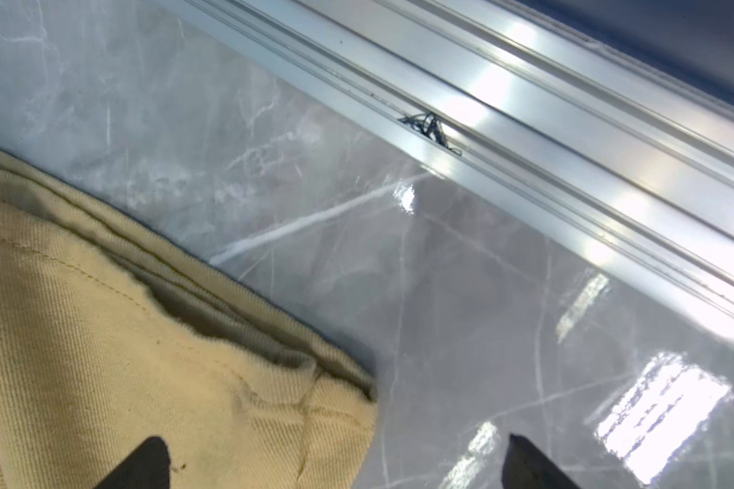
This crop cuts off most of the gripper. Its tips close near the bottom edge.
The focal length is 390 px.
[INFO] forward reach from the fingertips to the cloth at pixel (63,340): 61 millimetres
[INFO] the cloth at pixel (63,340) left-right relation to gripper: left
